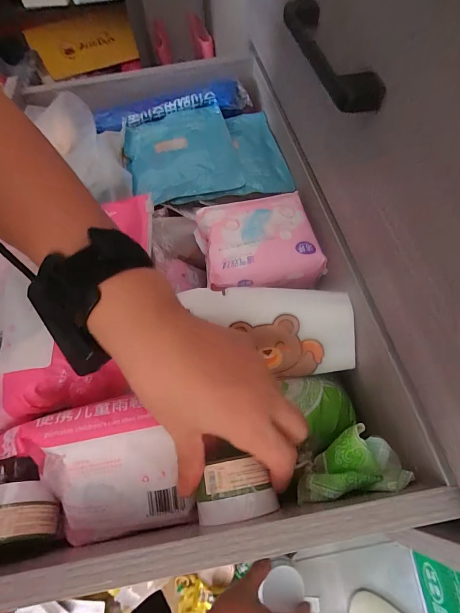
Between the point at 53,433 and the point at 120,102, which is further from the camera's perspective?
the point at 120,102

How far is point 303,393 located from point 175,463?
0.376 ft

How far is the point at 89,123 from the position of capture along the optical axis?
377mm

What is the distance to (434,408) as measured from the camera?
0.554 feet

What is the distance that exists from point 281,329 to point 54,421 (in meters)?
0.181

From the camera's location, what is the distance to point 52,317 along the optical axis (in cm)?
20.8

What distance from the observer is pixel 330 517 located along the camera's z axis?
169 millimetres

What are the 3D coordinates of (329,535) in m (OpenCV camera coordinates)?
(0.054, 0.124, 0.165)

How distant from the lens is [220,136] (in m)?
0.371

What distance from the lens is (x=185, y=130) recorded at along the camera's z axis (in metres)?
0.384

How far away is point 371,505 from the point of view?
17.1cm

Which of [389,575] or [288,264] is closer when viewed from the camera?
[288,264]

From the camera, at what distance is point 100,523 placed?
21.5 cm

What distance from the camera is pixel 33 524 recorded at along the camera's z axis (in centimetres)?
21.5

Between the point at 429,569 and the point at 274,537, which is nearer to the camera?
the point at 274,537

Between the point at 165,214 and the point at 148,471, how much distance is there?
0.247 meters

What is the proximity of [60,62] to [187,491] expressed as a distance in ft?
3.241

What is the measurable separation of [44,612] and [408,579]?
489 millimetres

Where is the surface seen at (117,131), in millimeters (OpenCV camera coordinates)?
(-152, -236, 413)

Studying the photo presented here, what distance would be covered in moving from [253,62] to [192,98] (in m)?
0.092

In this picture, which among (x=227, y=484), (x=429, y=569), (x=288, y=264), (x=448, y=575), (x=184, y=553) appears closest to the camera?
(x=184, y=553)

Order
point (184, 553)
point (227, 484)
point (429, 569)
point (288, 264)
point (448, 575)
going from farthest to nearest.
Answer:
point (429, 569), point (448, 575), point (288, 264), point (227, 484), point (184, 553)

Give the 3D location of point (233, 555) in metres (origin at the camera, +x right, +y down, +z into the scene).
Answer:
(0.002, 0.134, 0.164)
